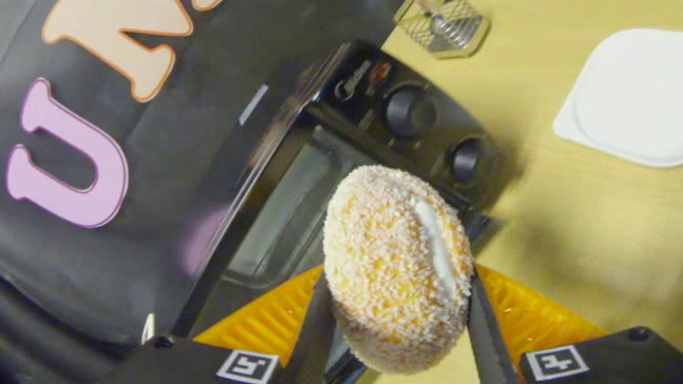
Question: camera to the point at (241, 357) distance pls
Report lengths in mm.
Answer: 77mm

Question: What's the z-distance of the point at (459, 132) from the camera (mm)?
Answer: 226mm

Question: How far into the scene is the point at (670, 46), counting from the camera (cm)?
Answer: 17.3cm

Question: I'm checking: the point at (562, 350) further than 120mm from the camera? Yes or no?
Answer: No

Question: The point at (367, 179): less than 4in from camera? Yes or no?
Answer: No

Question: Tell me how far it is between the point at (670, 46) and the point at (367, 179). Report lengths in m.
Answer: 0.309m

